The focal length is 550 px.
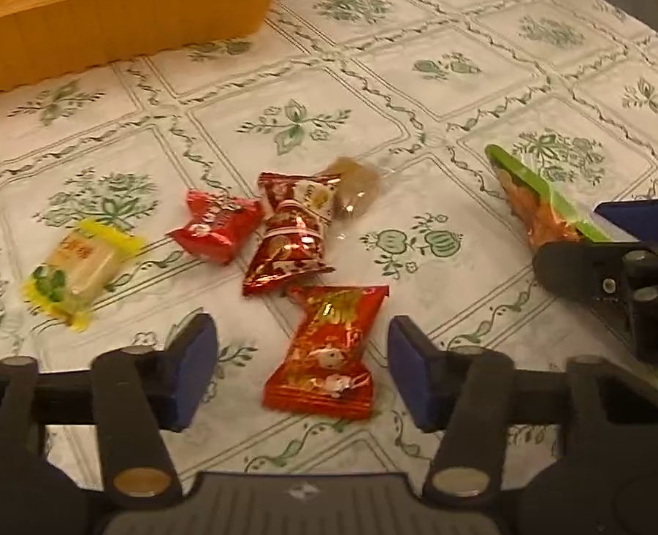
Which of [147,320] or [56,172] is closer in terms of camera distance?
[147,320]

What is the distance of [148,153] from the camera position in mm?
238

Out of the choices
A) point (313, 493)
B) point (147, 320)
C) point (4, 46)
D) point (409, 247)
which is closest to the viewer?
point (313, 493)

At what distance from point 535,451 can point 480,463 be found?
0.360 feet

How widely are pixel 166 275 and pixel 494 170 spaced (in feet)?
0.494

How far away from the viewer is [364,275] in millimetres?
202

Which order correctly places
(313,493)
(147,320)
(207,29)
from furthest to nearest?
(207,29)
(147,320)
(313,493)

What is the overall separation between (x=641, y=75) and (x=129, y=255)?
32.5 cm

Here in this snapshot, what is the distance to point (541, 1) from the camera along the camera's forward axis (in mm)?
358

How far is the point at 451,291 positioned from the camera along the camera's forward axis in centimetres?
19.9

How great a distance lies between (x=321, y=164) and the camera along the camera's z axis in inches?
9.34

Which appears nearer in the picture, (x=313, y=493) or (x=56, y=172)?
(x=313, y=493)

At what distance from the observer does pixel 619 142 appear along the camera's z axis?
0.843ft

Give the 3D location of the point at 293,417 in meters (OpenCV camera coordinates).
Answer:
(-0.011, 0.047, 0.167)

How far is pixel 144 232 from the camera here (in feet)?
0.689

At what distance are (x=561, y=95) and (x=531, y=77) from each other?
0.070ft

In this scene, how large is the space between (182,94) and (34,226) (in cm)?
10.5

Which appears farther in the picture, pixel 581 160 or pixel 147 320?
pixel 581 160

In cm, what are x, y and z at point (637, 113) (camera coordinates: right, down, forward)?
(18.4, -8.4, 27.6)

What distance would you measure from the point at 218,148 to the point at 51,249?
0.290 feet

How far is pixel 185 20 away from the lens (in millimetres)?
272

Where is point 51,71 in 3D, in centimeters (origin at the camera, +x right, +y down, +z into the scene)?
(-15.8, -10.8, 26.6)

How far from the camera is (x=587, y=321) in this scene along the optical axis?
192mm
